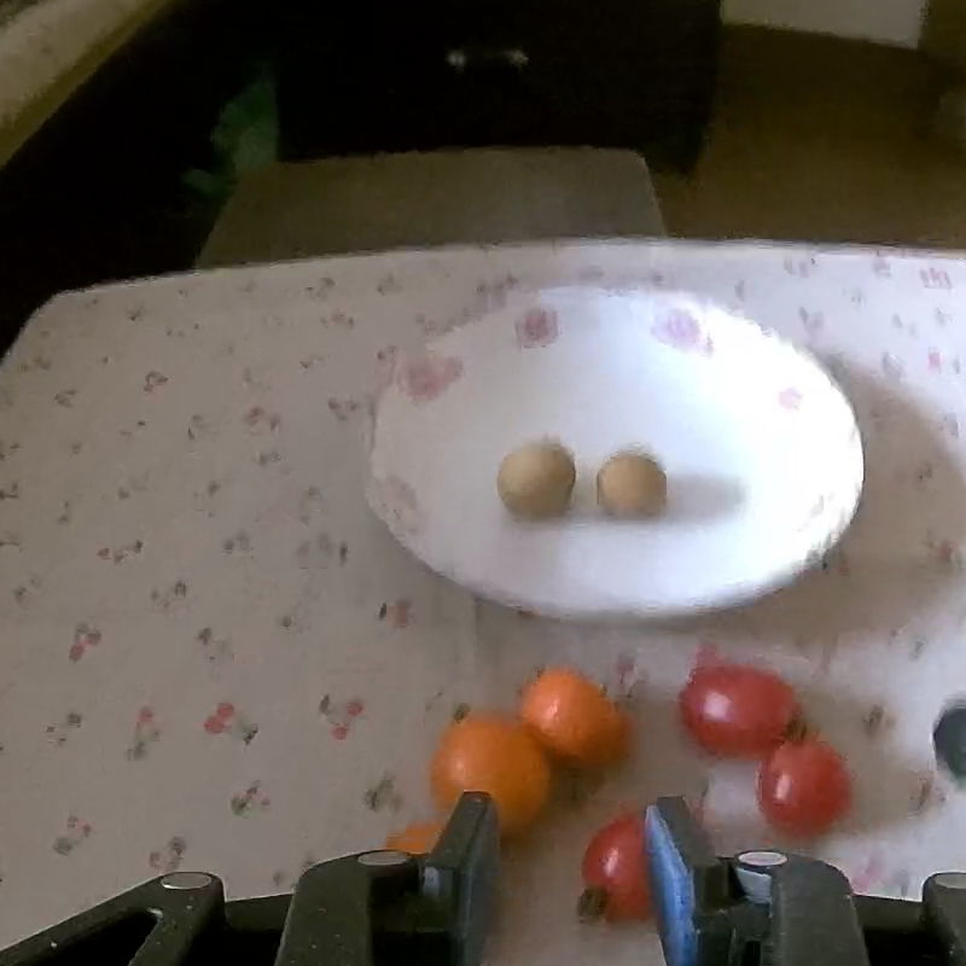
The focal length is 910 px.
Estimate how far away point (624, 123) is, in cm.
100.1
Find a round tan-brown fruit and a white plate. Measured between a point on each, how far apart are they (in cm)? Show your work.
Round tan-brown fruit: pixel (535, 478), depth ≈ 31.2 cm
White plate: pixel (757, 440), depth ≈ 34.9 cm
Difference across the image ≈ 8.8 cm
Depth difference = 34.9 - 31.2 = 3.7 cm
Total distance = √(difference across the image² + depth difference²) = √(8.8² + 3.7²) = 9.5 cm
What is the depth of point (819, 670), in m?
0.296
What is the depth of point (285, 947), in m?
0.081
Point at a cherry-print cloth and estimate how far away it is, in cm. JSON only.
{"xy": [140, 636], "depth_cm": 28.7}
